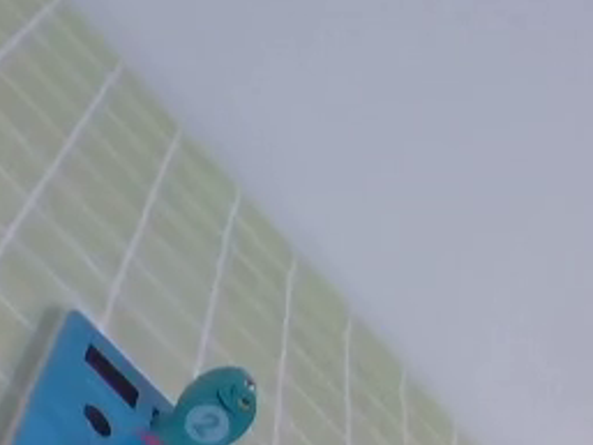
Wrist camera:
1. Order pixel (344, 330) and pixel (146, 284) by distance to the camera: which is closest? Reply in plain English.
Pixel (146, 284) is closer to the camera.
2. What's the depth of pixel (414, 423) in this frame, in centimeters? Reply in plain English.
Estimated at 73.7 centimetres.
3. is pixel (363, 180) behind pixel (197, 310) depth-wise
yes
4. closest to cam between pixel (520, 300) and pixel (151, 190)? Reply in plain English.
Looks like pixel (151, 190).
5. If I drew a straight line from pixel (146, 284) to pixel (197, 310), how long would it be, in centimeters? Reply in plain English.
My estimate is 3.5 centimetres.
